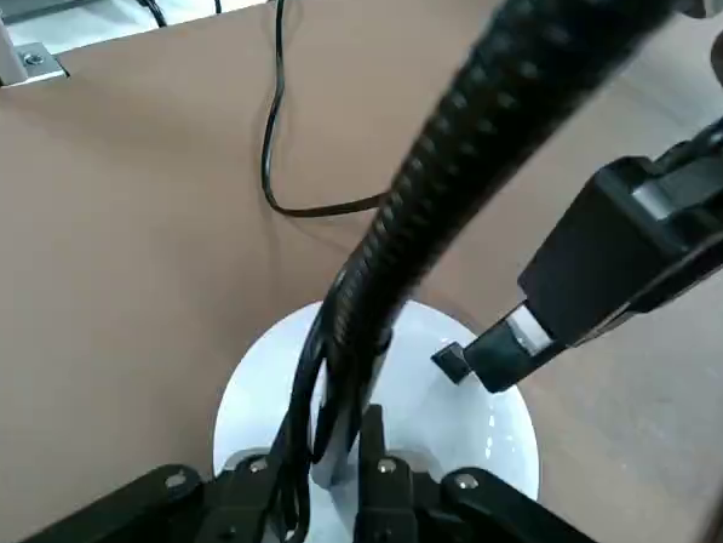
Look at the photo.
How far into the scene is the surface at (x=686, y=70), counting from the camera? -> Around 47.1 cm
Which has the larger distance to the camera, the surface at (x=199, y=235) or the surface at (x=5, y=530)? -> The surface at (x=199, y=235)
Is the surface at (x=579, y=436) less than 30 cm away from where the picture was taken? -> Yes
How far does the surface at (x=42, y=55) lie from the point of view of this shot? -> Around 32.1 cm
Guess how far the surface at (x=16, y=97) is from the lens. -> Around 30.0 cm
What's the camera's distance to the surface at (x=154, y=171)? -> Around 28.3 cm
